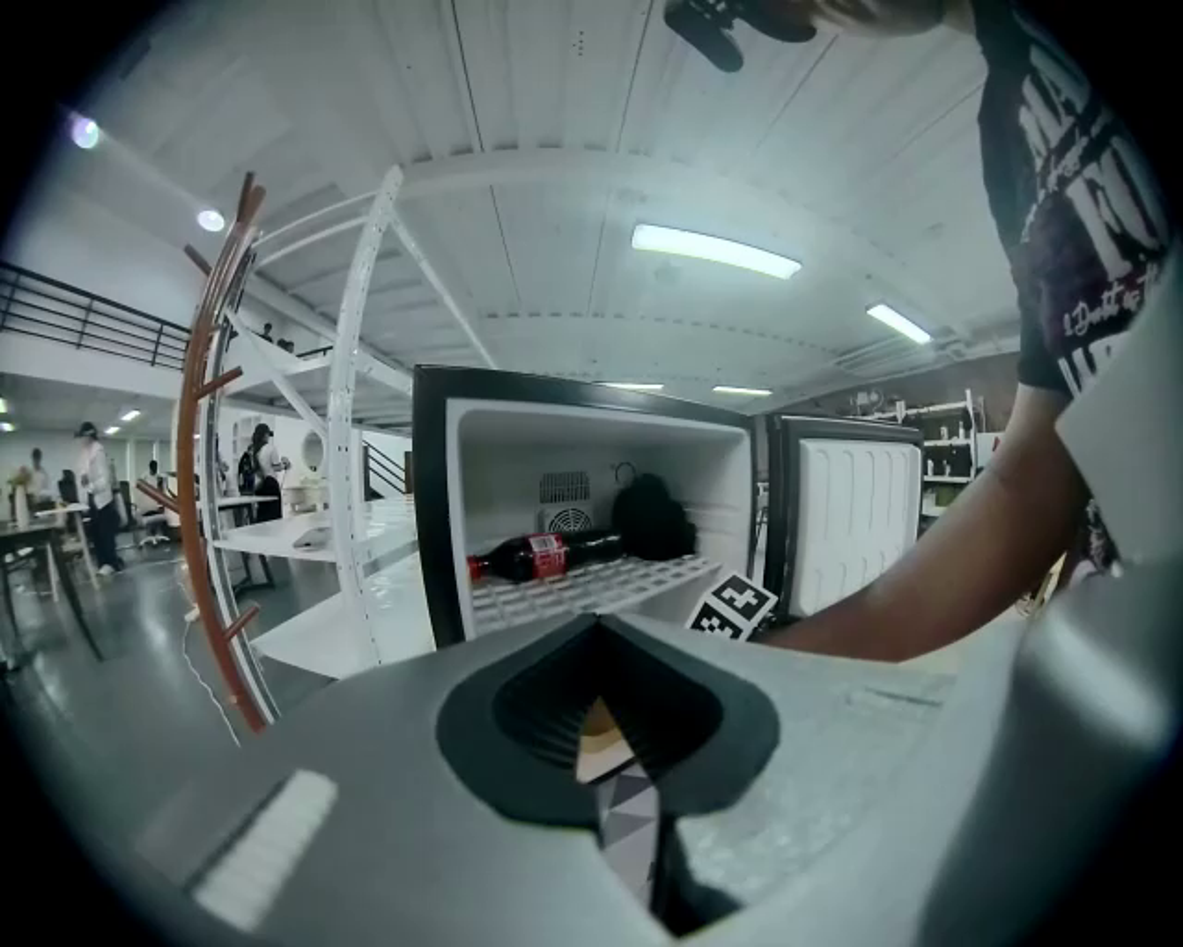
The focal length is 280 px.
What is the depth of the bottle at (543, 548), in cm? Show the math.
True size ≈ 5.8 cm
Opposite edges: (541, 533), (549, 576)
Size in the image = √((549 − 541)² + (576 − 533)²) = 44 px
Depth = focal length × true size ÷ size in the image = 280 × 5.8 ÷ 44 = 36.9 cm
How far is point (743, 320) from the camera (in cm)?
285.0
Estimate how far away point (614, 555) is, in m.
0.418
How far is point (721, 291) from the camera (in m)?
2.339
